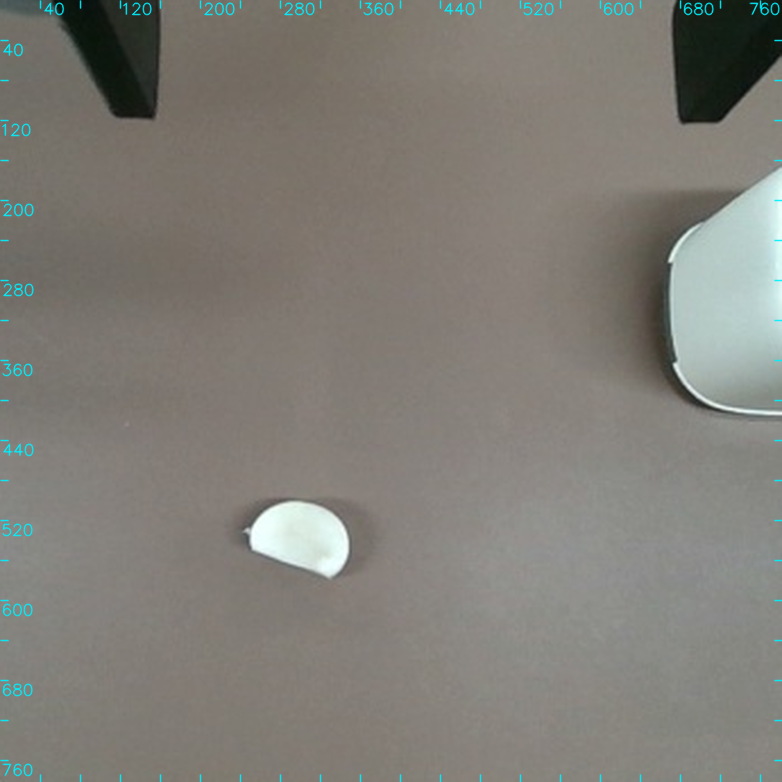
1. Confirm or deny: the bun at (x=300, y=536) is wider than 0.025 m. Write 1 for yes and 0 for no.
1
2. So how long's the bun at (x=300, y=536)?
0.064 m
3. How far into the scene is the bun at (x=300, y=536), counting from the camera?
0.558 m
